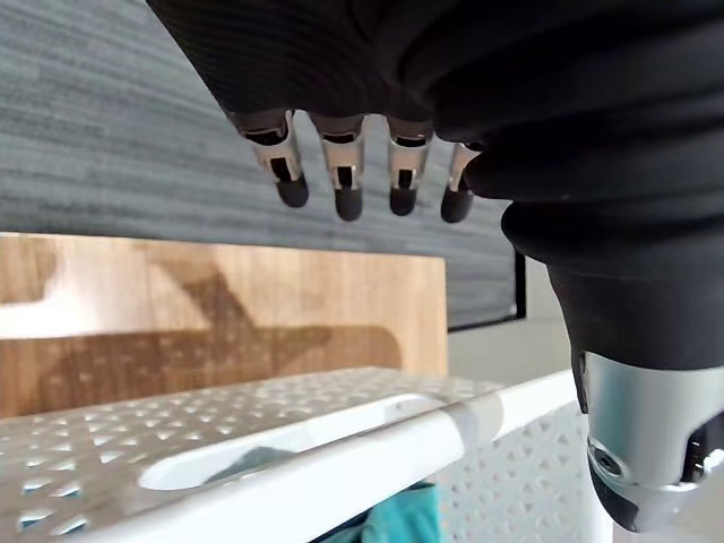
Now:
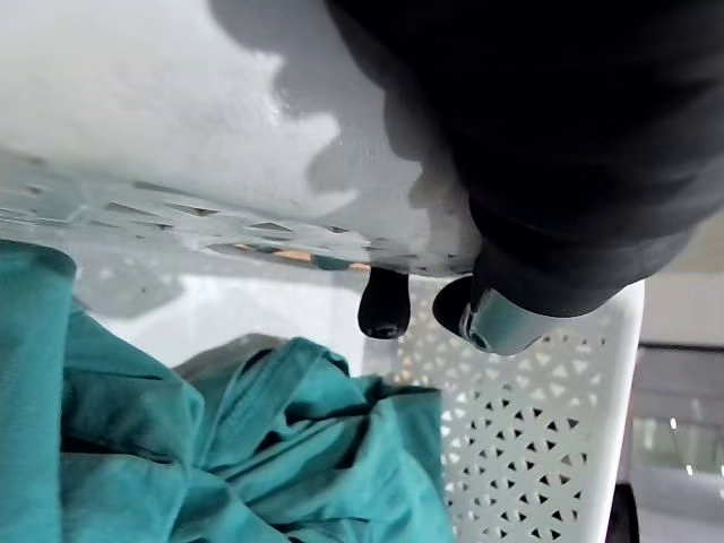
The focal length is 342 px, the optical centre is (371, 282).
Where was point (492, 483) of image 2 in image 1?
out of view
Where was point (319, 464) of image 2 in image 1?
out of view
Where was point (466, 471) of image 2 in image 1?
out of view
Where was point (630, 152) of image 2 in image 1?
on the gripper
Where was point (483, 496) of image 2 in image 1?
out of view
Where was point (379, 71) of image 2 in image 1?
moved
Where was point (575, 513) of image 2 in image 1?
out of view
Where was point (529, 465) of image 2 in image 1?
out of view
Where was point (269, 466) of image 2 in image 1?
out of view
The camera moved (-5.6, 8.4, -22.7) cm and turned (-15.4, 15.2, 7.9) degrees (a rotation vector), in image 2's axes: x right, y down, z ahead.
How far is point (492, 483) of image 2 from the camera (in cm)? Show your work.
Same point in image 1: out of view, so can't triangulate
Depth ≈ 21.5 cm
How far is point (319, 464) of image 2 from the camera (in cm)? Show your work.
Same point in image 1: out of view, so can't triangulate
Depth ≈ 17.8 cm
